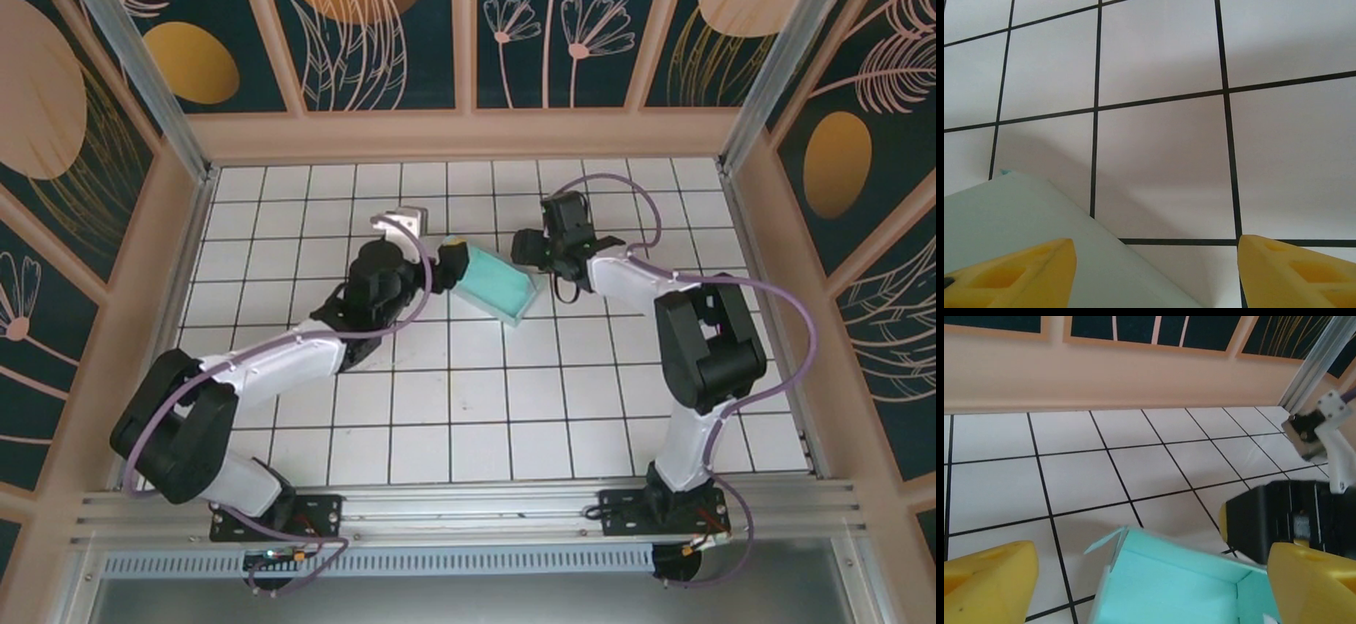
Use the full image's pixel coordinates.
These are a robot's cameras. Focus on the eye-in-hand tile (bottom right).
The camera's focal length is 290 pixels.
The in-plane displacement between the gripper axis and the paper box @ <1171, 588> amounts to 2.1 cm right and 18.6 cm down.
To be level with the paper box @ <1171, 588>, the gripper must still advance 13.4 cm.
